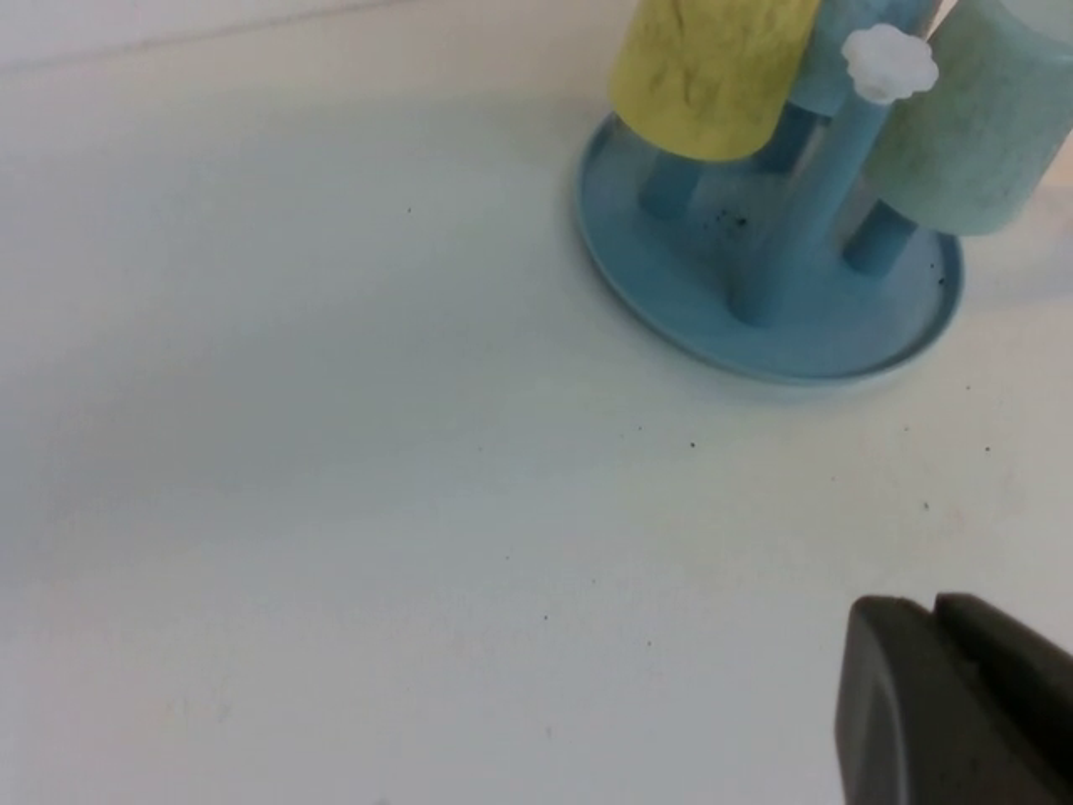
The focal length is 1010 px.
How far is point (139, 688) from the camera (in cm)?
35.4
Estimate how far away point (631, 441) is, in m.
0.438
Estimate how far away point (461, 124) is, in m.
0.525
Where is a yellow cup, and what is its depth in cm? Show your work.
Location: (706, 67)
Opposite edges: (611, 80), (792, 80)
Size in pixels = 792 − 611 = 181 px
Real size ≈ 8.1 cm
Distance from the camera = focal length × real size / size in pixels = 1010 × 8.1 / 181 = 45.2 cm
